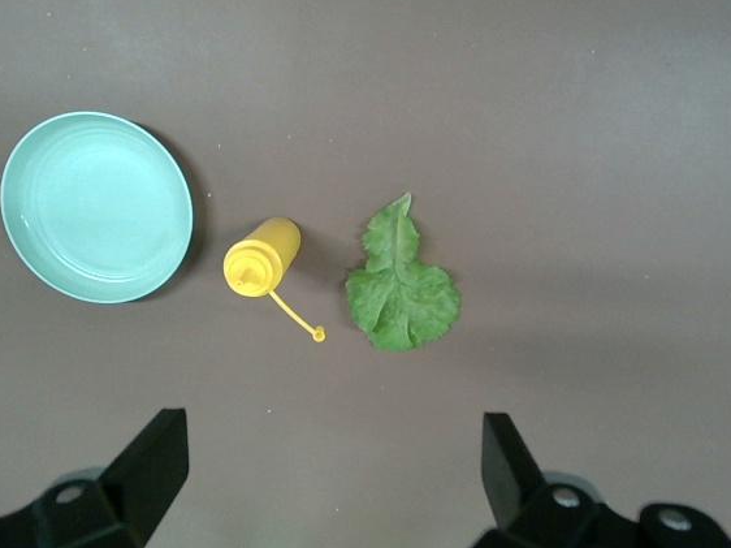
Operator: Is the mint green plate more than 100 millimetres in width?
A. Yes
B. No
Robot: A
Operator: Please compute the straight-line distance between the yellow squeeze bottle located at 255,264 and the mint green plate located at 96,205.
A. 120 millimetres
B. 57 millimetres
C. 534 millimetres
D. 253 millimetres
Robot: D
